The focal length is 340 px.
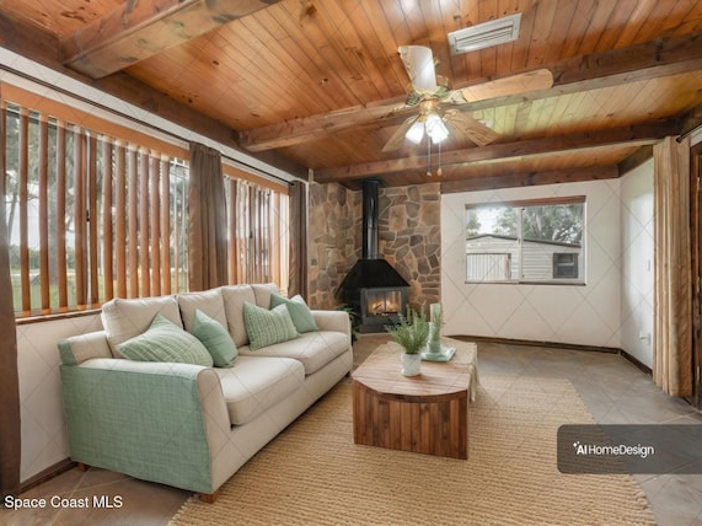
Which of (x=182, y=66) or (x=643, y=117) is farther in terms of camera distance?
(x=643, y=117)

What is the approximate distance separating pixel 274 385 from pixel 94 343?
0.99m

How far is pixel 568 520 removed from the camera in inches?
57.5

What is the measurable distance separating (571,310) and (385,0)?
4210 mm

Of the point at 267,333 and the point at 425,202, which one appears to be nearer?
the point at 267,333

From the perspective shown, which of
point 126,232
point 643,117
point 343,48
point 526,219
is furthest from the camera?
point 526,219

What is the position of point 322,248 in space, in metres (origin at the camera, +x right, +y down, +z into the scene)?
(-0.39, -0.19, 4.65)

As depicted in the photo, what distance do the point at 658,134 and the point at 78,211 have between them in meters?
4.43

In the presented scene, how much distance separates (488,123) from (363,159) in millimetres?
1460

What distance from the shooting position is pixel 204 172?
2.76m

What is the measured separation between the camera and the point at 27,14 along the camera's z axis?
65.0 inches

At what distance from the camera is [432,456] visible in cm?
192

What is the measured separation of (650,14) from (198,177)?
115 inches

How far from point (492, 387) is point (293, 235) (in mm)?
2644

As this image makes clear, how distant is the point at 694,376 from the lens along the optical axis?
2.62 meters

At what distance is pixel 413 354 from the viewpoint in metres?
2.13

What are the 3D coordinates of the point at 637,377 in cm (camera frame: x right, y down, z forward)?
(267, 107, 321)

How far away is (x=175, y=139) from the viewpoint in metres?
2.62

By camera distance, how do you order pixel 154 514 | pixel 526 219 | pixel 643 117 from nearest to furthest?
pixel 154 514, pixel 643 117, pixel 526 219

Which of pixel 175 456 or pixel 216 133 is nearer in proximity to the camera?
pixel 175 456

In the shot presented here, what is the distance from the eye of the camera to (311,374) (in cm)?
249

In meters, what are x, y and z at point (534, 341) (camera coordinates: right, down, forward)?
(2.40, 1.03, 4.50)

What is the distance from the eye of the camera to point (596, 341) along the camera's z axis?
4.22 metres
